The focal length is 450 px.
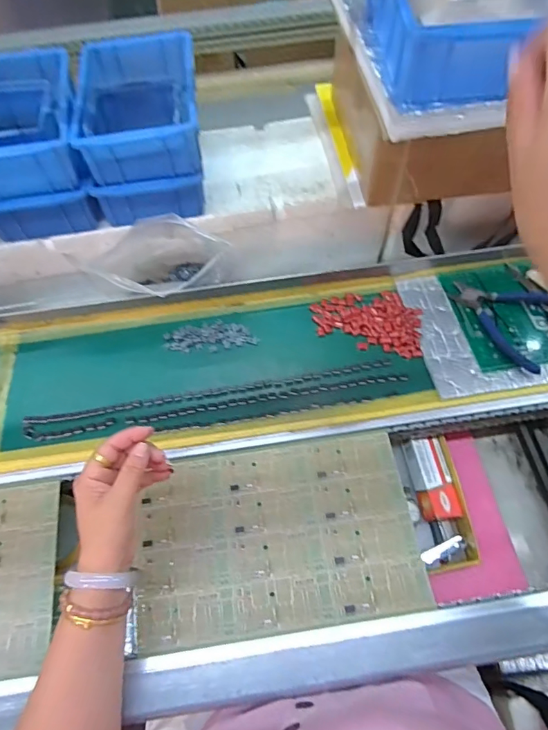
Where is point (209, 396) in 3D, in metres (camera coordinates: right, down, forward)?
(-0.076, 0.038, 0.523)

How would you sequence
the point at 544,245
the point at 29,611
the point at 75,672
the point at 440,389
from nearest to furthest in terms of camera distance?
the point at 544,245 → the point at 75,672 → the point at 29,611 → the point at 440,389

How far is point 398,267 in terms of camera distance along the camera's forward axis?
0.617 metres

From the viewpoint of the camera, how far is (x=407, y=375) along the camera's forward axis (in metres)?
0.534

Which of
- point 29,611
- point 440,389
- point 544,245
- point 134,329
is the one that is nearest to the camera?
point 544,245

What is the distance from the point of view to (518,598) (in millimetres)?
422

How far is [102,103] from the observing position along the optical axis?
525mm

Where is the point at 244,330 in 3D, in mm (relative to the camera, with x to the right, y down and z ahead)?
(-38, -43, 575)

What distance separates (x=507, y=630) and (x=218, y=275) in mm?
491

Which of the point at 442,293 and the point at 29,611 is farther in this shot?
the point at 442,293

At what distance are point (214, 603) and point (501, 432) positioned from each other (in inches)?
16.99

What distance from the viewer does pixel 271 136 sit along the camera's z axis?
65.6 centimetres

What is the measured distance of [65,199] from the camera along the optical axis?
1.693 ft

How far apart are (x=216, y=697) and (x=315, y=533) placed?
0.171m

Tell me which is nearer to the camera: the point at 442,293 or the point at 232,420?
the point at 232,420

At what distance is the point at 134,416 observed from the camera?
0.511m

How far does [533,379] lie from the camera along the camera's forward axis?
519 mm

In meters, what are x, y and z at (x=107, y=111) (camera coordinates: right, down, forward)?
(-0.193, -0.291, 0.533)

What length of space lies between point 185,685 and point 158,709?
0.028 metres

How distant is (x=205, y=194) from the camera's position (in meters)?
0.590

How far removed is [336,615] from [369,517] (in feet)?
0.331

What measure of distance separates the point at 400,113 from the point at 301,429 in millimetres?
319

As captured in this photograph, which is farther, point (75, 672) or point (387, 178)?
point (387, 178)
